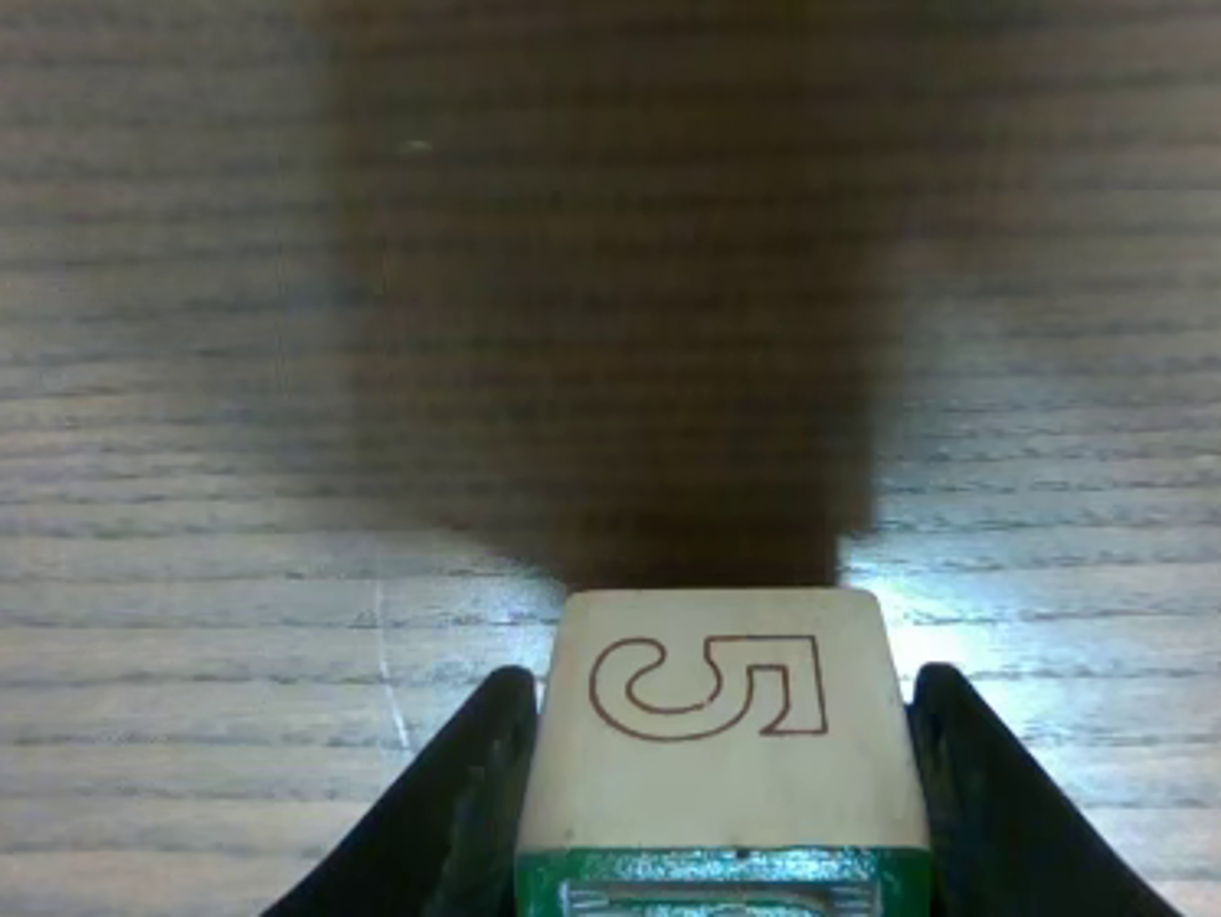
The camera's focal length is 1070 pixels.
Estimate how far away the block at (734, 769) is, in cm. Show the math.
Real size ~ 2.8 cm
Endpoints: (531, 769), (914, 769)
Apparent size = 914 - 531 = 383 px
Distance from the camera = focal length * real size / apparent size = 1070 * 2.8 / 383 = 7.8 cm
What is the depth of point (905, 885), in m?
0.07
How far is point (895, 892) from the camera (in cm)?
7.2
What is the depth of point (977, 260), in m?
0.10
